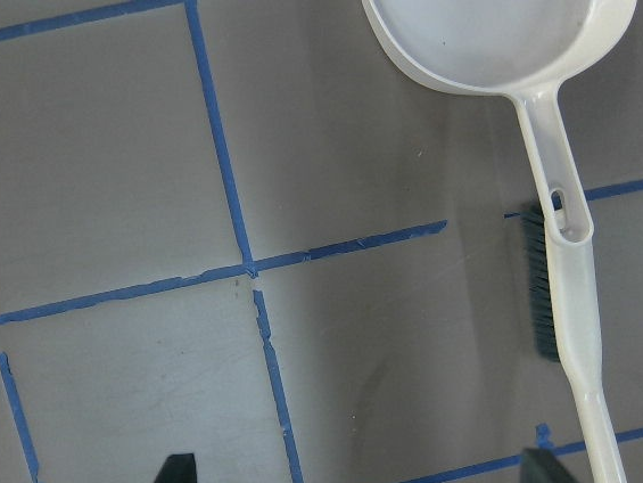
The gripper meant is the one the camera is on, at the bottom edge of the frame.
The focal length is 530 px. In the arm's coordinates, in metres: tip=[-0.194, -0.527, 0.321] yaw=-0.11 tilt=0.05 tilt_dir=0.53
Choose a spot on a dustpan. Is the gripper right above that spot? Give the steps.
Dustpan: at (492, 46)
Where the gripper would land: (315, 308)
Offset right in the picture ≈ 0.160 m
Offset up in the picture ≈ 0.231 m
Picture right, in the arm's axes = (cos(yaw), sin(yaw)) = (cos(-0.11), sin(-0.11)) = (0.994, -0.110)
Picture up, in the arm's axes = (-sin(yaw), cos(yaw)) = (0.110, 0.994)
Move = offset right · picture right + offset up · picture up = 0.160 · (0.994, -0.110) + 0.231 · (0.110, 0.994) = (0.184, 0.212) m
New position = tip + move = (-0.194, -0.527) + (0.184, 0.212) = (-0.010, -0.315) m
Length of the move = √(0.184² + 0.212²) = 0.281 m
Lined up (within 0.02 m)? 0.281 ≥ 0.02, so no
